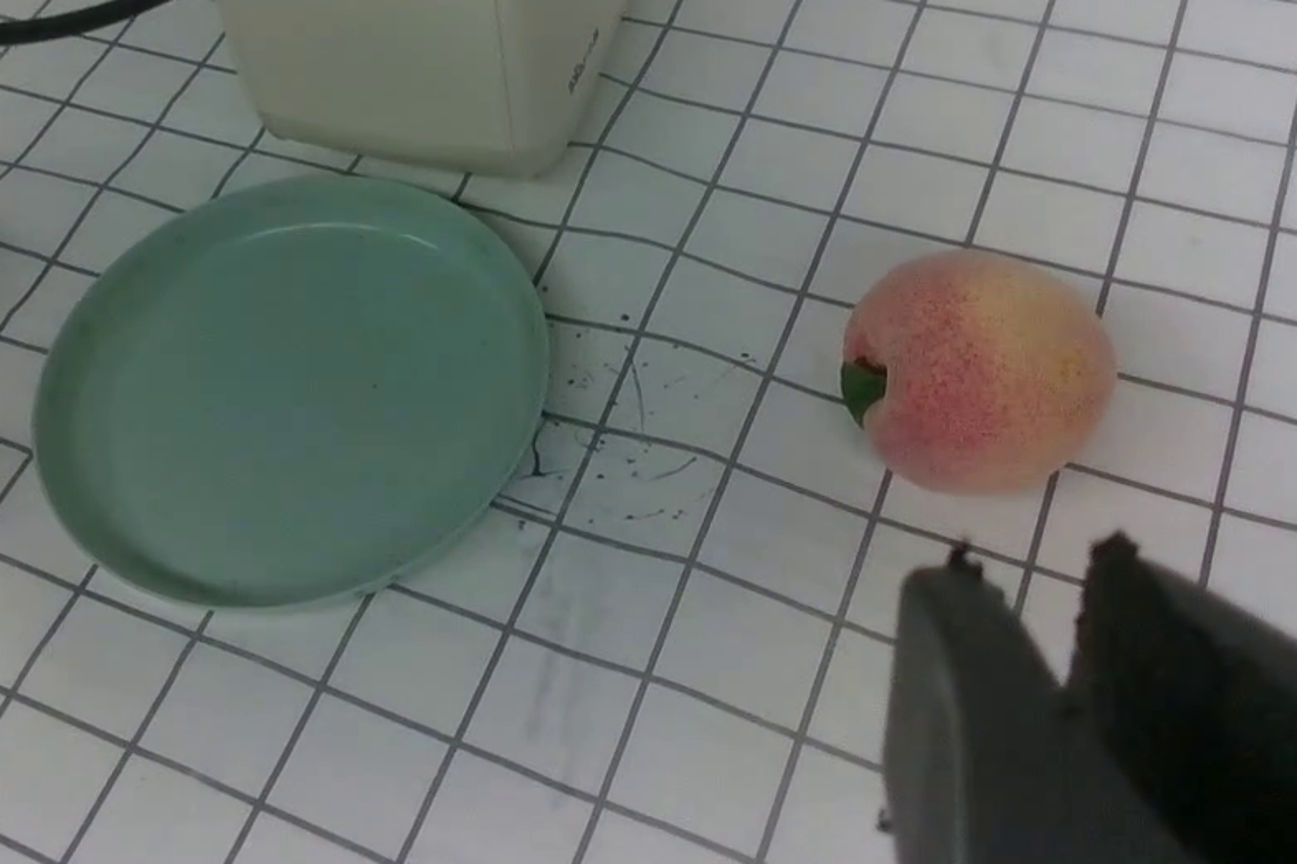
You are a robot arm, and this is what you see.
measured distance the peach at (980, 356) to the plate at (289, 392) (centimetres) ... 24.1
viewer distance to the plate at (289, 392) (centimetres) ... 55.0
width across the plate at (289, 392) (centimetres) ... 18.8
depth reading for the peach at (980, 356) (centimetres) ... 43.9
